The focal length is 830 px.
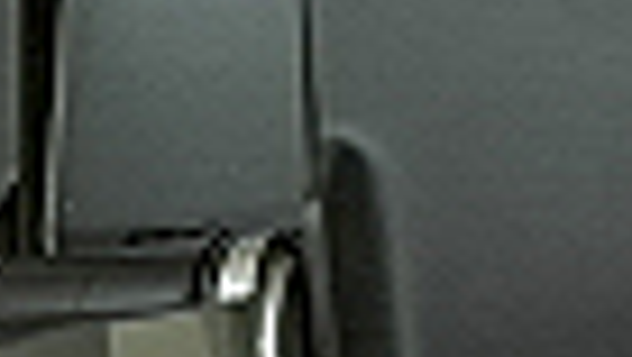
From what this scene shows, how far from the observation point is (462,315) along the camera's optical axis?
16.38 inches

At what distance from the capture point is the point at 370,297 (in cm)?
42.2

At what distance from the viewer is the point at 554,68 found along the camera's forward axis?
418 millimetres

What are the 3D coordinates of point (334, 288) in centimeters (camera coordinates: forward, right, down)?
(42.7, 0.8, 5.6)

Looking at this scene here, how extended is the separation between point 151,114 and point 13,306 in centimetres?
17.1

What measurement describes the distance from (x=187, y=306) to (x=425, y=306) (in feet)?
0.446

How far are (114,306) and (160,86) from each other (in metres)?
0.188

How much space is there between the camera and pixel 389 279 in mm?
422

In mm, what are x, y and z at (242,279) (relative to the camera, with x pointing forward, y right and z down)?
(349, -31, 42)

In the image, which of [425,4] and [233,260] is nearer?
[233,260]

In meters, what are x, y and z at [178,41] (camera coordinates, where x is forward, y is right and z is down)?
(0.505, -0.085, -0.085)

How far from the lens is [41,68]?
51.5 cm

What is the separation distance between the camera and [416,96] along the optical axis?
0.430 m

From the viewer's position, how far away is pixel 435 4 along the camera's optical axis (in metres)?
0.435

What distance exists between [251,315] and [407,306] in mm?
101

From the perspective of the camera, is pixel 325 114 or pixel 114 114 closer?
pixel 325 114

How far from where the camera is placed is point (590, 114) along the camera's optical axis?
412mm

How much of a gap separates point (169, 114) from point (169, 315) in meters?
0.215

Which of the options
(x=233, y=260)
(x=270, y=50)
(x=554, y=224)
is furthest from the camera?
(x=270, y=50)

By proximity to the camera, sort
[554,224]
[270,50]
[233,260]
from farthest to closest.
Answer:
[270,50] → [554,224] → [233,260]

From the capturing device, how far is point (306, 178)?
1.518ft

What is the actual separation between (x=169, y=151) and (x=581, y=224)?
0.755ft

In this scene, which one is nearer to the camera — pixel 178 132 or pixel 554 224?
pixel 554 224
